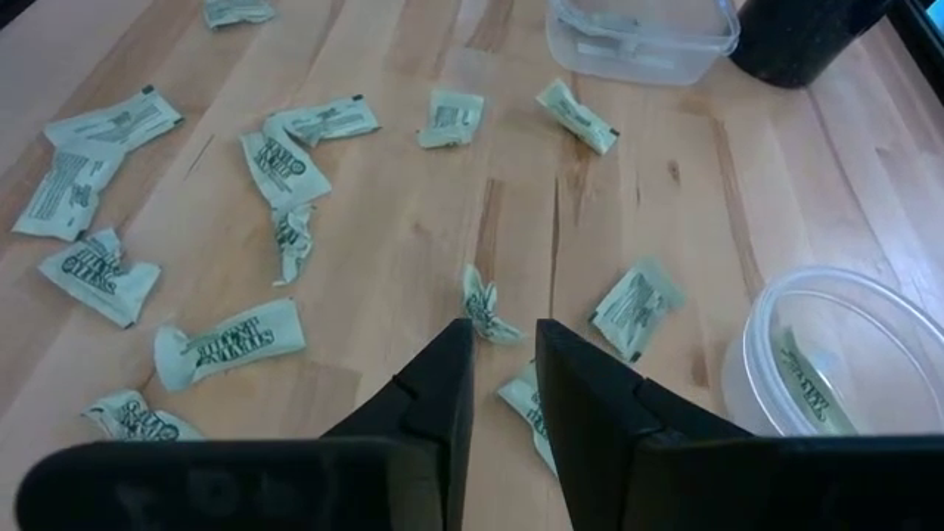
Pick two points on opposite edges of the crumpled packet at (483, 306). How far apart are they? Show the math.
Real size: about 4.5 cm
Endpoints: (465, 270), (503, 343)
Apparent size = sqrt((503 - 465)^2 + (343 - 270)^2) = 82 px
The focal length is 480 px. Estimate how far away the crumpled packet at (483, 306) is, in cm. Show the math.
Depth = focal length * real size / apparent size = 480 * 4.5 / 82 = 26.3 cm
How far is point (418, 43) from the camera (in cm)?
35.9
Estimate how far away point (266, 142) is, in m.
0.28
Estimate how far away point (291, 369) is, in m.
0.22
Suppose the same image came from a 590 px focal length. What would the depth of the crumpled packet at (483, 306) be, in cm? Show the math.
Depth = focal length * real size / apparent size = 590 * 4.5 / 82 = 32.4 cm
